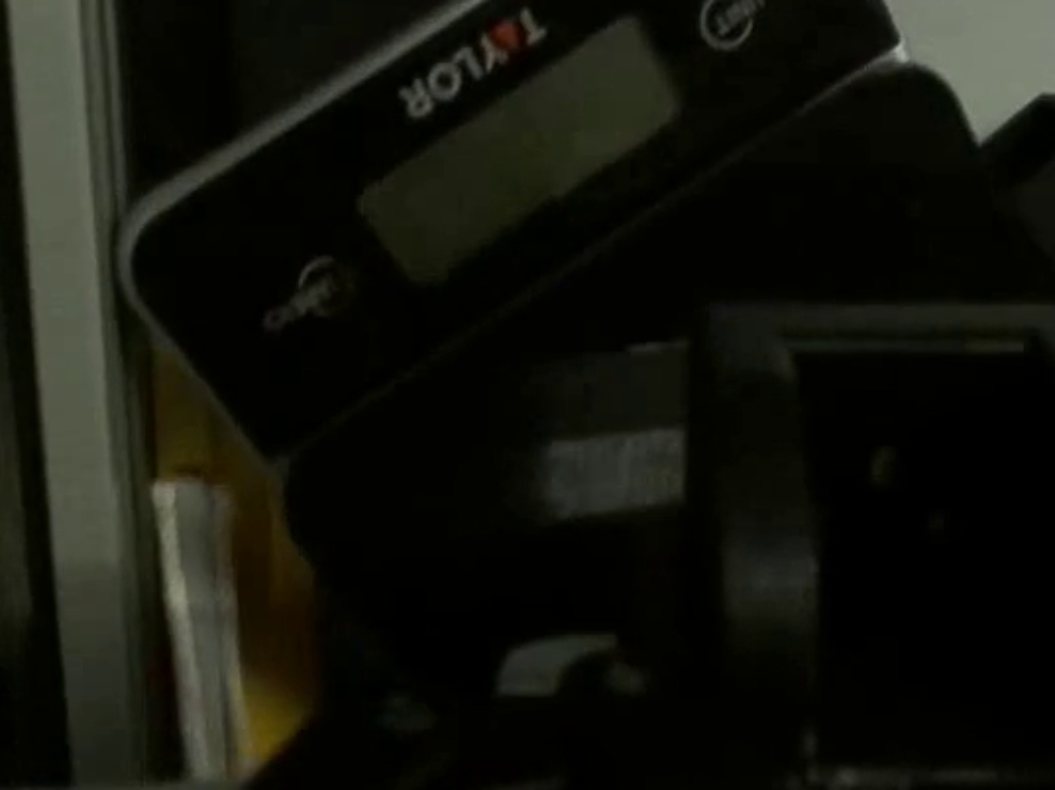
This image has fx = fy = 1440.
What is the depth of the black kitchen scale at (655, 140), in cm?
26.7
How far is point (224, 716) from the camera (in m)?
0.28
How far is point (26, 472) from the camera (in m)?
0.25
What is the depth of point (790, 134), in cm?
27.2
